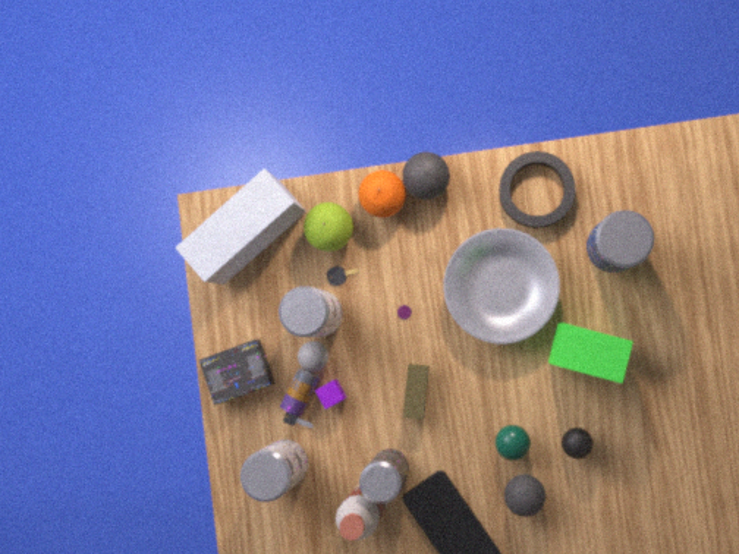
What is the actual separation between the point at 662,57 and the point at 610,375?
49.95 inches

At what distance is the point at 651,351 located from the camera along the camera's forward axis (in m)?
1.192

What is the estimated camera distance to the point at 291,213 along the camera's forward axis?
1216 millimetres

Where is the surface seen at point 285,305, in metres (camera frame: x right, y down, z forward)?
(-0.109, 0.037, 1.137)

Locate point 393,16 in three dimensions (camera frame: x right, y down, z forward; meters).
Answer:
(0.061, -0.656, 2.204)

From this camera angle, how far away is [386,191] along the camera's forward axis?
119.2 cm

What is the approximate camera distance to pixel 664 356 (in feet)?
3.901

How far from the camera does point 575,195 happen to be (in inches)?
47.98

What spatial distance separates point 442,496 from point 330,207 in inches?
16.93

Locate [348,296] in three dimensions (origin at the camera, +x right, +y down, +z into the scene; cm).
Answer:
(-3.0, 2.8, 125.1)

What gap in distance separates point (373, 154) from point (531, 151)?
101.4cm

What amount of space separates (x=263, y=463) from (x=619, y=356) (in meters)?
0.480

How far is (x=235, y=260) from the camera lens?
121.0cm

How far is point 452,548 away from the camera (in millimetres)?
1201

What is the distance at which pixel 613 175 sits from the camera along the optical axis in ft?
3.982

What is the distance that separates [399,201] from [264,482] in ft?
1.365

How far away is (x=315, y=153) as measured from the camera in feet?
7.241
